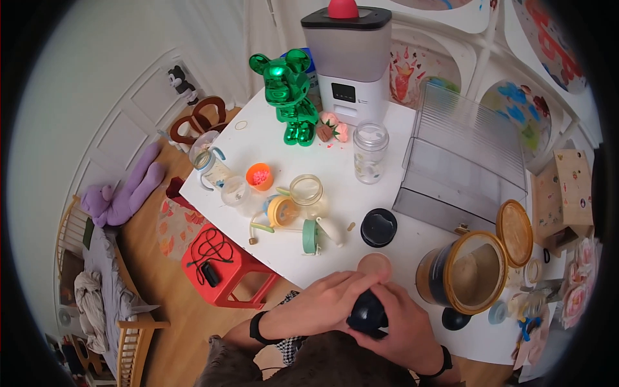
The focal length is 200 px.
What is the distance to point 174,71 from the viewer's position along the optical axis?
1.656 meters

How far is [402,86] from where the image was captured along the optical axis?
60.3 centimetres

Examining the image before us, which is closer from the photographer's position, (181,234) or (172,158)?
(181,234)

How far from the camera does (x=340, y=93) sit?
1.422 ft

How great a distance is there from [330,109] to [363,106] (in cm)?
9.7

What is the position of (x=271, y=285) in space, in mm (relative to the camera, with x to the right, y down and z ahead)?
(-188, 492, 954)

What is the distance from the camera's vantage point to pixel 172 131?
1001 millimetres

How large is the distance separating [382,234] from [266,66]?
1.434 feet

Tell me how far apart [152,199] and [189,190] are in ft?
5.636

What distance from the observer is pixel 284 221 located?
1.392ft

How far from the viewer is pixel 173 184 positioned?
1252 millimetres

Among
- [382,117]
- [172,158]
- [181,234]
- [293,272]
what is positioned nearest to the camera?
[293,272]

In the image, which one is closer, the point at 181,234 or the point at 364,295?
the point at 364,295

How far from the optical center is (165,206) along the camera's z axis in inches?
60.62

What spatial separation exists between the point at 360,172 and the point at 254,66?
0.338 metres

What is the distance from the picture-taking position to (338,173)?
18.82 inches

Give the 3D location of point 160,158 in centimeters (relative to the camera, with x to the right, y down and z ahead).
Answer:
(-178.2, -41.9, 188.1)

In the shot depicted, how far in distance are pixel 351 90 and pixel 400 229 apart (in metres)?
0.336

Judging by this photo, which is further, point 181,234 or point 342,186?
point 181,234

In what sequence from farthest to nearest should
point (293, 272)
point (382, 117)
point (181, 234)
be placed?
point (181, 234) > point (382, 117) > point (293, 272)

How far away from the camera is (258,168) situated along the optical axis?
0.503 m

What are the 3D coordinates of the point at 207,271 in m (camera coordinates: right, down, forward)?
(-0.417, 0.327, 0.702)

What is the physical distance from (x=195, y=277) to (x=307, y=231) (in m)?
0.671
